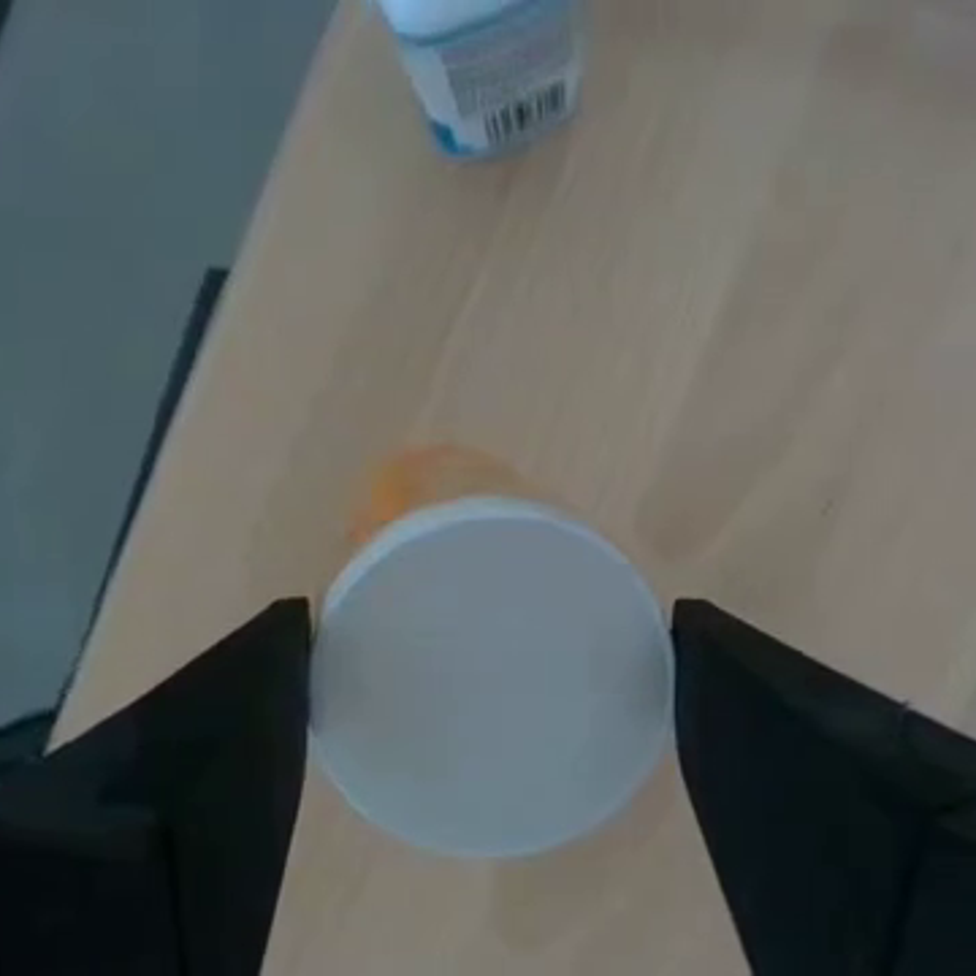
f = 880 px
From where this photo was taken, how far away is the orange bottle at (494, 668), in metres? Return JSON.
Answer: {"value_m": 0.103}
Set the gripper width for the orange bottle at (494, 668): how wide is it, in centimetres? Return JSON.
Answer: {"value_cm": 4.4}
